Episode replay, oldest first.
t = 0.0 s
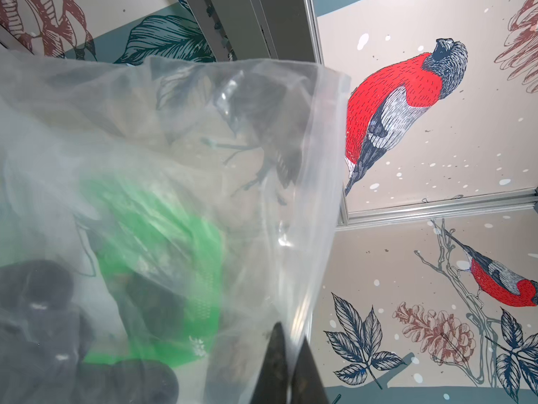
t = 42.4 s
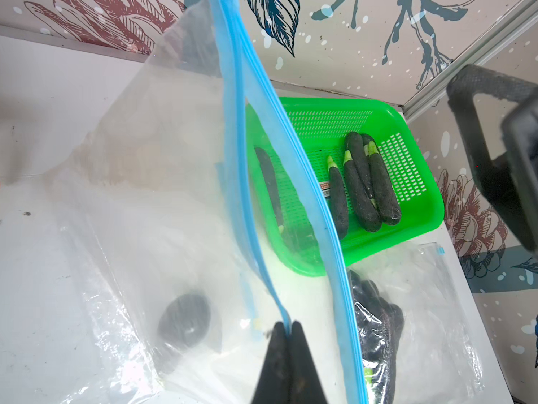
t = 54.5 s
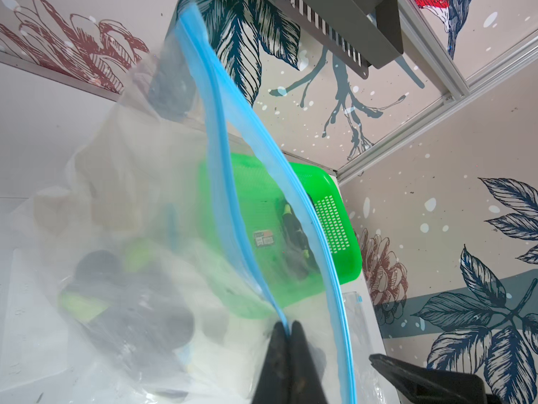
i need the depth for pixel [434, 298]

59.6 cm

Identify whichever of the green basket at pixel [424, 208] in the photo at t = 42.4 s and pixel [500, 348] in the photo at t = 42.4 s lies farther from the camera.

Pixel [500, 348] in the photo at t = 42.4 s

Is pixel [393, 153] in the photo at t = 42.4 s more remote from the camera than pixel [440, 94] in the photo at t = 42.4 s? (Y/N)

N

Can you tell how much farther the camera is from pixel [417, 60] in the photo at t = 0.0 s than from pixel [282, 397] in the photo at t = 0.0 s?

33.0 cm

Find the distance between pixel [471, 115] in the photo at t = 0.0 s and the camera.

47.0 cm

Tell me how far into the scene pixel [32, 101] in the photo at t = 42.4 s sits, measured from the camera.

36.0 cm

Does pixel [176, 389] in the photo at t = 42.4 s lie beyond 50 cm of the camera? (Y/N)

N

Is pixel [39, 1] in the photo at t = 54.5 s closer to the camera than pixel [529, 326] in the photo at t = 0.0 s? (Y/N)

Y

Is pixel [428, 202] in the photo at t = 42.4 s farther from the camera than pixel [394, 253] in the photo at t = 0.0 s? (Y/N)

N

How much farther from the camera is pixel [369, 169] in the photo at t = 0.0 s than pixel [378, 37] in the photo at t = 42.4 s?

10.9 cm

